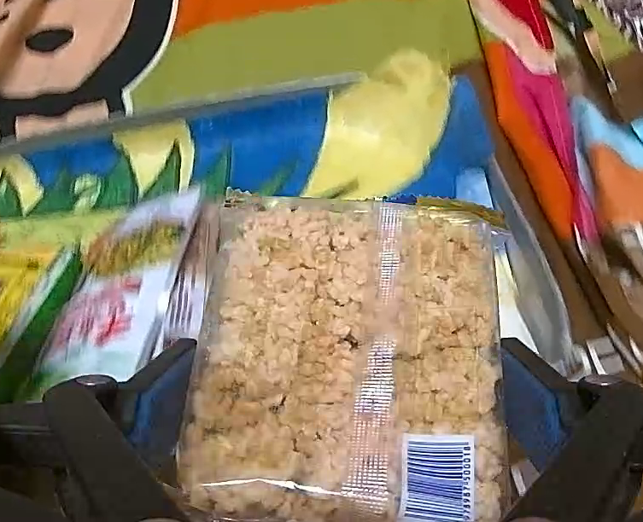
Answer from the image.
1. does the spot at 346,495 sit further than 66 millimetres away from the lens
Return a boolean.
True
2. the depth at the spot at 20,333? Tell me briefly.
Roughly 291 millimetres.
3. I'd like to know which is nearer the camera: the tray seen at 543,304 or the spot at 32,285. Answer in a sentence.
I'd say the tray seen at 543,304.
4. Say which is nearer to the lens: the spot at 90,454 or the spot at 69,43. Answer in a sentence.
The spot at 90,454 is nearer.
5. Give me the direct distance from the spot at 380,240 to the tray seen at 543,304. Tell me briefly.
~135 millimetres
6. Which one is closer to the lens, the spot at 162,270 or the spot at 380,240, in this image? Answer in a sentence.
The spot at 380,240 is in front.
